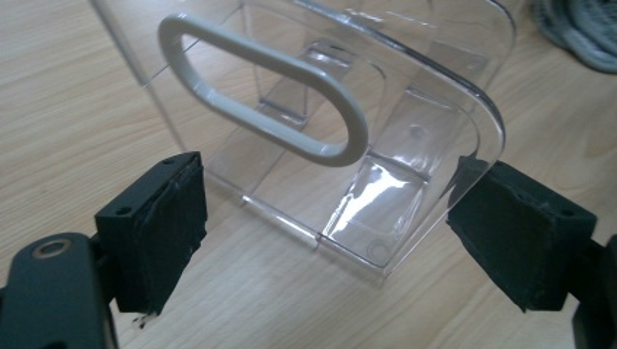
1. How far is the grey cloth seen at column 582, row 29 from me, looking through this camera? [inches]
11.5 in
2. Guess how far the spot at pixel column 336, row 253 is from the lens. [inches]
7.6 in
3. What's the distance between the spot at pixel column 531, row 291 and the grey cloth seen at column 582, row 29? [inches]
13.3 in
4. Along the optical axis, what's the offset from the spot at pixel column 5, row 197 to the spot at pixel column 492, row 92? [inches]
2.2 in
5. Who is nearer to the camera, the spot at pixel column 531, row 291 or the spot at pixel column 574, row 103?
The spot at pixel column 531, row 291
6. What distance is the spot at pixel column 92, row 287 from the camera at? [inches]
2.2 in
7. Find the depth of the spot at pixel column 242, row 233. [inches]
7.8 in
